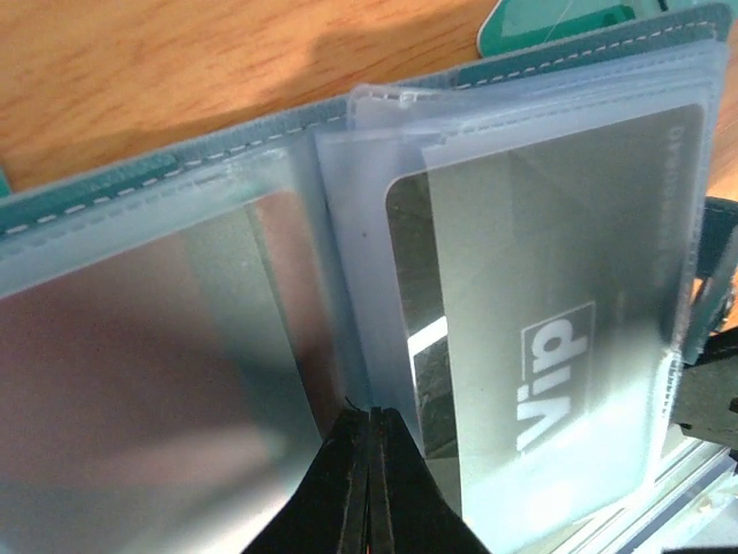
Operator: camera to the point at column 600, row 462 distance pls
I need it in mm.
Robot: 92 mm from the camera.
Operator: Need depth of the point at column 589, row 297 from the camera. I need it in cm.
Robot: Around 7.4 cm.
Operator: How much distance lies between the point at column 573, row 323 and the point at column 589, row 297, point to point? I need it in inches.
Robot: About 0.2 in, straight-line.
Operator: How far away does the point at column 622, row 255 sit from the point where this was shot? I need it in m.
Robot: The depth is 0.073 m.
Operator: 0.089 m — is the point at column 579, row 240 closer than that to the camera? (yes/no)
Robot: Yes
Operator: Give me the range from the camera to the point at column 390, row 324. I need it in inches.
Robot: 2.7 in or so.
